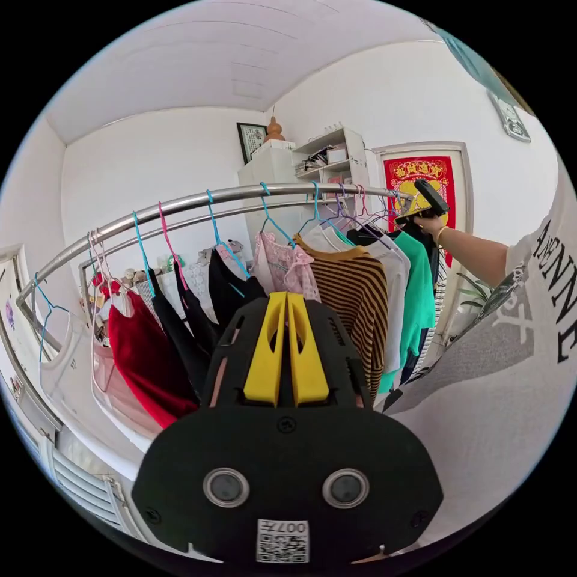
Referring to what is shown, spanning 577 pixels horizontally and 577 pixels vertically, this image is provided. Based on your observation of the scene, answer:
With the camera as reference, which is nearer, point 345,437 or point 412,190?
point 345,437

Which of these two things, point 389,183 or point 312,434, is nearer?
point 312,434

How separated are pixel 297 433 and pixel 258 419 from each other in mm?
14

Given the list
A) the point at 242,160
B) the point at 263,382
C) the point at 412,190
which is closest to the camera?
the point at 263,382

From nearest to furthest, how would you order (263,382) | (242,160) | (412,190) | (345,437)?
(345,437) < (263,382) < (412,190) < (242,160)

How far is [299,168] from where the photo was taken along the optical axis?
1.972 m

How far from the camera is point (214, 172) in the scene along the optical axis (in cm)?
220.0

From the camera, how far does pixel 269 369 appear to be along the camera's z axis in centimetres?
7.1

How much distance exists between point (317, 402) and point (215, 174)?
10.504ft

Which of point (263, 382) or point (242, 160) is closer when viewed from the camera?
point (263, 382)

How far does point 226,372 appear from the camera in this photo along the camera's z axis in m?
0.067

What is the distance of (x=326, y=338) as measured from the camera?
0.086 m

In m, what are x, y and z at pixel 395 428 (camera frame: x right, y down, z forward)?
(0.038, 0.048, 0.042)

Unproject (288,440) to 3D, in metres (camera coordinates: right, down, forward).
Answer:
(-0.001, 0.047, 0.041)

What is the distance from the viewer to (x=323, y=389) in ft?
0.205

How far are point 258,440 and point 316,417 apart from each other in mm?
21

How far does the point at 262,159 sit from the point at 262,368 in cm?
272.5

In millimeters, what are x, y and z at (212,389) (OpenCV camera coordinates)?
(-33, 41, 61)

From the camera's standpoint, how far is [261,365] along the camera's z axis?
0.072 meters

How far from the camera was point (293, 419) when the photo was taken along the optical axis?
0.048 m

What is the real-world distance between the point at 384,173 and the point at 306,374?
2285 millimetres

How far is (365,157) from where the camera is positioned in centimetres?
139.4
